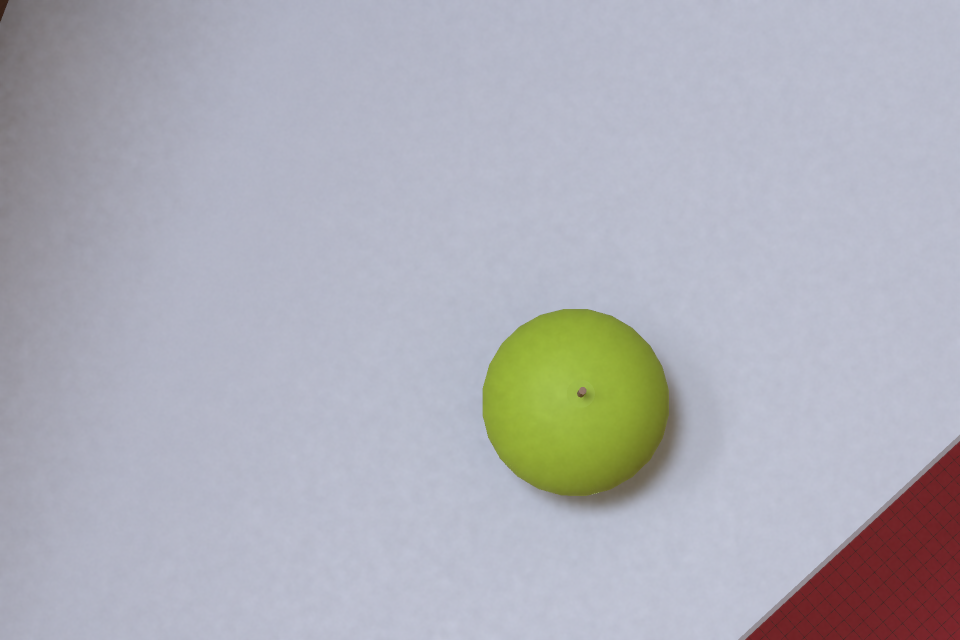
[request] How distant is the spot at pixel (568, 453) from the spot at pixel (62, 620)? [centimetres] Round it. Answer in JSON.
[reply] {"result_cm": 20}
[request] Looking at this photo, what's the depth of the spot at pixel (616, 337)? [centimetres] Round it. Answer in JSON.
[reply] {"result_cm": 59}
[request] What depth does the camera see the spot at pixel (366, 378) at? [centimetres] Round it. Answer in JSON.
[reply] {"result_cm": 64}
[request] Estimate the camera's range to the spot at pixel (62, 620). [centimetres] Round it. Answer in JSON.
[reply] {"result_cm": 62}
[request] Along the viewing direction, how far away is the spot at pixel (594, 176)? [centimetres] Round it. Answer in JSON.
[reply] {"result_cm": 65}
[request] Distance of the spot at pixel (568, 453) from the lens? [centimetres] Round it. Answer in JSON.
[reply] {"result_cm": 58}
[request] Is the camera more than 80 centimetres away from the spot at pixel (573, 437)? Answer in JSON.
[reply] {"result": false}
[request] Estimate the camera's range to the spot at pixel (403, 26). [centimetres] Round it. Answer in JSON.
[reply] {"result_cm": 66}
